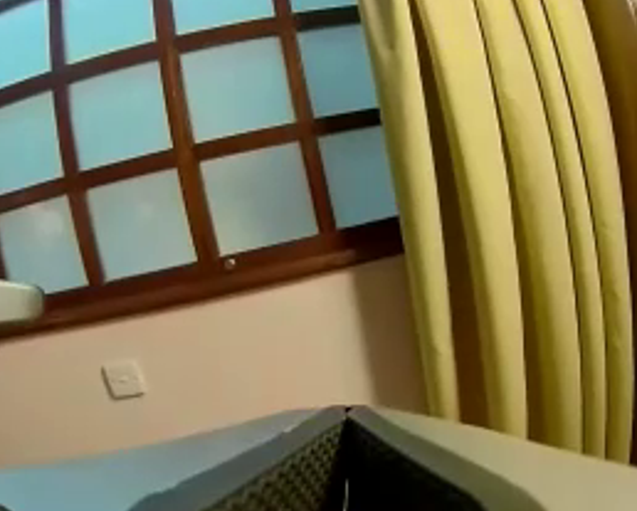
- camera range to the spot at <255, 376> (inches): 34.1
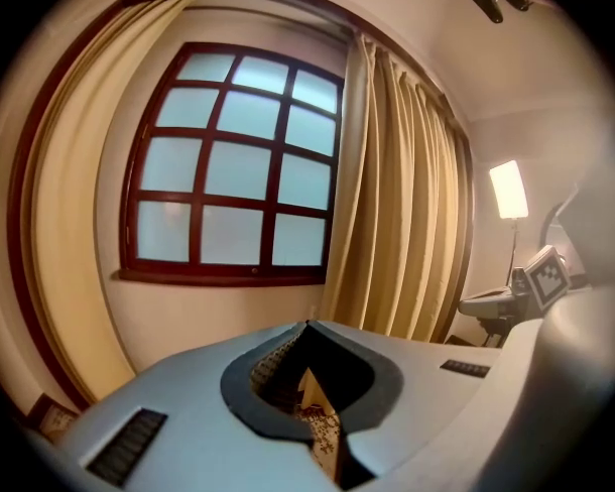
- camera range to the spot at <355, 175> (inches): 19.9
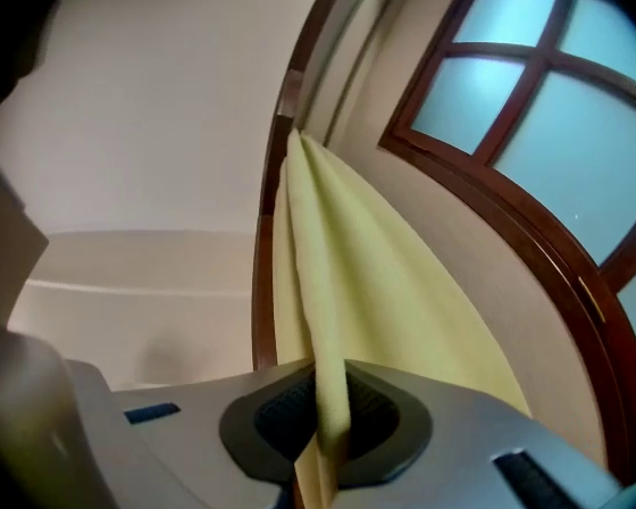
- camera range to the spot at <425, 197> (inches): 11.7
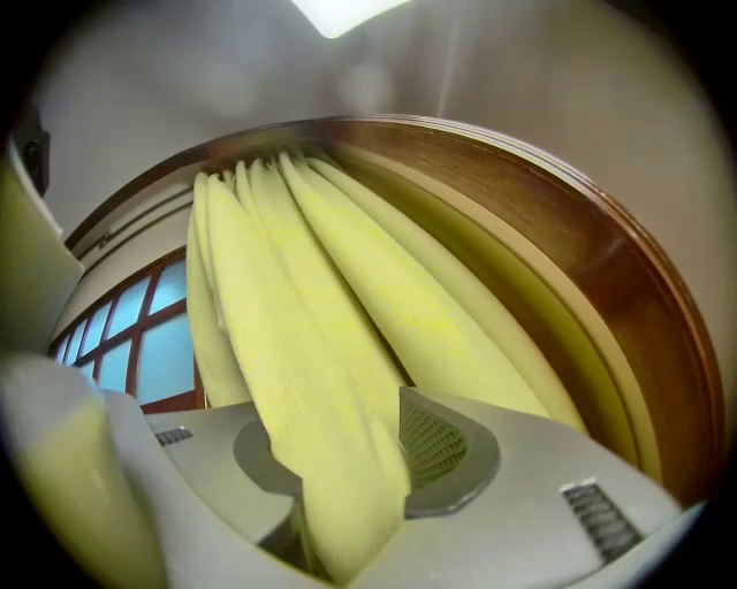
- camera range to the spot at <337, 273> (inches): 7.9
